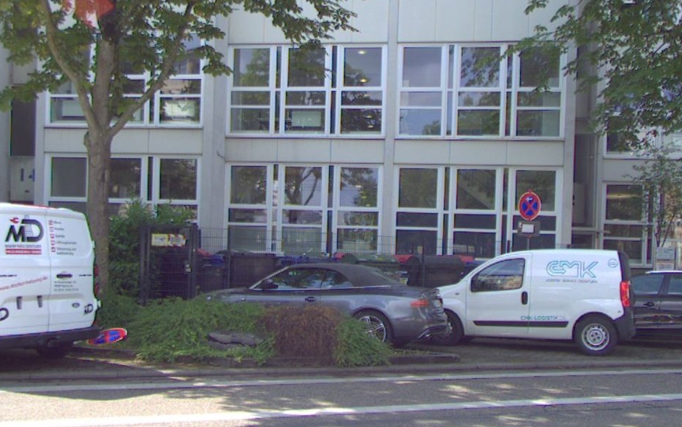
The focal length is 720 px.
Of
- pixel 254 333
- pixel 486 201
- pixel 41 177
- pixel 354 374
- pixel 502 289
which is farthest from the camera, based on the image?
pixel 486 201

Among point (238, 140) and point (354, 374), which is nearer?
point (354, 374)

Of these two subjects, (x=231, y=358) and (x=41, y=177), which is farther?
(x=41, y=177)

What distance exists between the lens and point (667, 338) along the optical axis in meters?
14.4

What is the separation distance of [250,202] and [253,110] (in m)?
6.16

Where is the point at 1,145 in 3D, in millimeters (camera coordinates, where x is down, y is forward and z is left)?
(-2163, 23003, 11212)

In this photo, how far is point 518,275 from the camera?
489 inches

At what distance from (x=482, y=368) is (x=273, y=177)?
1457 centimetres

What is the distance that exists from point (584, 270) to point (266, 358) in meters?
5.78

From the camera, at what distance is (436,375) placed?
884cm

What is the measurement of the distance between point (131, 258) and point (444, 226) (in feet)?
35.3

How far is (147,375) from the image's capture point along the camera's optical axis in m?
8.13

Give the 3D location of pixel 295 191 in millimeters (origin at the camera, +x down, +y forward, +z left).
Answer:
(-819, 28341, 1854)

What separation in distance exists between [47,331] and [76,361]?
705mm

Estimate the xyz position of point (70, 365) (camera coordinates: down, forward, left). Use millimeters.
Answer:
(1748, 8286, 3252)

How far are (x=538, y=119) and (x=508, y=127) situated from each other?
1030 mm

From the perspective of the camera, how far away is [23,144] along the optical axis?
1050 inches

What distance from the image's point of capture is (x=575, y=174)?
28399 millimetres

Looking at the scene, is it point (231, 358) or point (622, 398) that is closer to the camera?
point (622, 398)

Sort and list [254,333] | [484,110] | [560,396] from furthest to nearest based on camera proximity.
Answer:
[484,110] → [254,333] → [560,396]

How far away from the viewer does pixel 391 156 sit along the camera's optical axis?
75.7ft

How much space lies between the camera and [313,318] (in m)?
10.1

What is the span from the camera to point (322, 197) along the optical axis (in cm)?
2324
